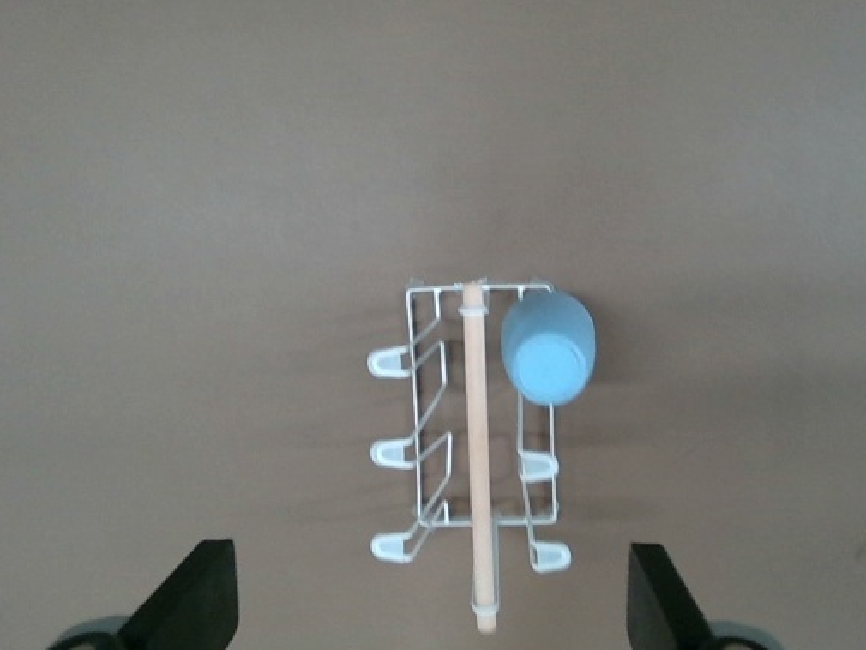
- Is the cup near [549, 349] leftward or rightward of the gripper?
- right
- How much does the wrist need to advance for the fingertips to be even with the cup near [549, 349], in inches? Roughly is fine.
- 12 in
